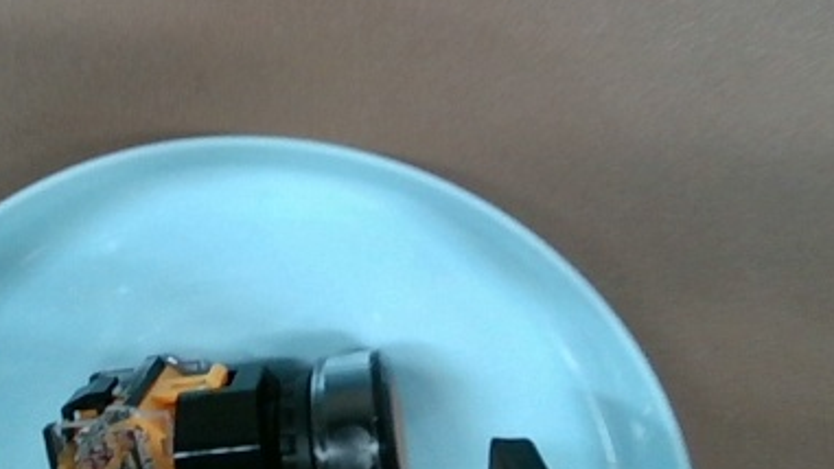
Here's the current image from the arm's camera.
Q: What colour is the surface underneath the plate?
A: The surface under the plate is brown.
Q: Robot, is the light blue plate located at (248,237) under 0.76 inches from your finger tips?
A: No.
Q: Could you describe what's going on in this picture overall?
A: A round, shiny plate rests on a plain surface, with only part of it in view. On it lies a device with a black body, a silvery cylindrical end and some orange and clear plastic parts, which looks like an electrical switch or push button. A small black shape also pokes in from the bottom edge of the photo.
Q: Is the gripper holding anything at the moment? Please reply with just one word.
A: No
